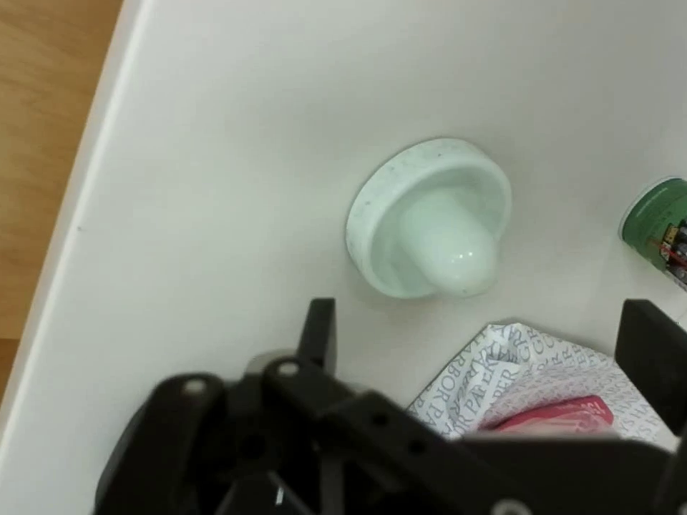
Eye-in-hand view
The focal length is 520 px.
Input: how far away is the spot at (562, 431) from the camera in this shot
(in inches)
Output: 20.1 in
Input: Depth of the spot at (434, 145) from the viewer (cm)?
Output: 27.9 cm
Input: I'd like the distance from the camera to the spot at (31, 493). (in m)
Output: 0.341 m
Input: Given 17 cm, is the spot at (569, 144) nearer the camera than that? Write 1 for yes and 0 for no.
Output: 0
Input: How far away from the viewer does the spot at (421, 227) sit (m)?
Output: 0.279 m
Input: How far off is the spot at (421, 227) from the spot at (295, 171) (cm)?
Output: 7.2 cm
